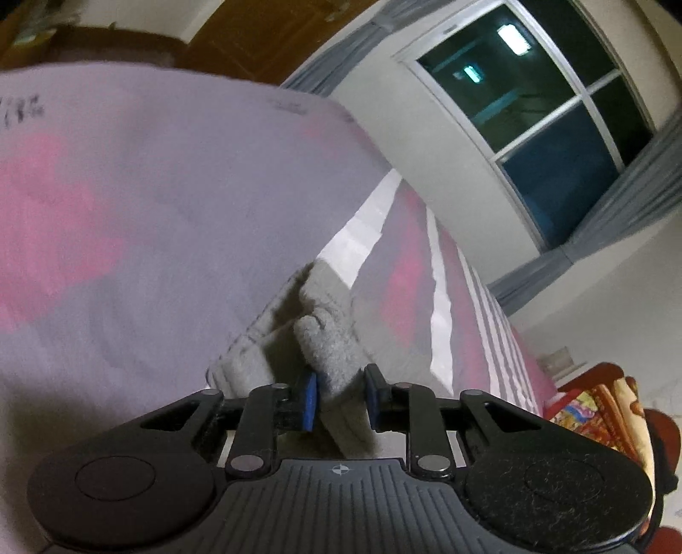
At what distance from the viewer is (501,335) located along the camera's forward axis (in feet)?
3.186

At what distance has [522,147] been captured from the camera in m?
1.616

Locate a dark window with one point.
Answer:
[545,102]

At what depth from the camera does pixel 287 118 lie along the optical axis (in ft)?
1.654

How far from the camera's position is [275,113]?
0.467 m

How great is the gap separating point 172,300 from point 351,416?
12.0 cm

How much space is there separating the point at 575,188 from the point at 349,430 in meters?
2.312

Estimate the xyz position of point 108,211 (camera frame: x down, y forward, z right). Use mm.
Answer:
(-53, 154, -146)

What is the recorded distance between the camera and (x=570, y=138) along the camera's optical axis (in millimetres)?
1491

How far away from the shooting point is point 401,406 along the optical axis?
0.341ft

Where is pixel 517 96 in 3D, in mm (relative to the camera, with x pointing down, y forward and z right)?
(-1235, 1463, 1078)

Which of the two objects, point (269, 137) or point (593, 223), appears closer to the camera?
point (269, 137)

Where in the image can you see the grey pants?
[328,336]

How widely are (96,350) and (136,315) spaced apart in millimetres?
32

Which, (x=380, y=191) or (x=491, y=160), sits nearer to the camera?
(x=380, y=191)

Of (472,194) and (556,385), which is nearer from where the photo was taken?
(556,385)

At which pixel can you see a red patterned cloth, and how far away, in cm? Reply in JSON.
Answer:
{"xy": [605, 409], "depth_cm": 79.9}

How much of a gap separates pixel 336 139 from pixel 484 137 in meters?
1.456

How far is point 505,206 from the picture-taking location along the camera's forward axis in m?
1.788

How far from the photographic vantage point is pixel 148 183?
0.622 feet
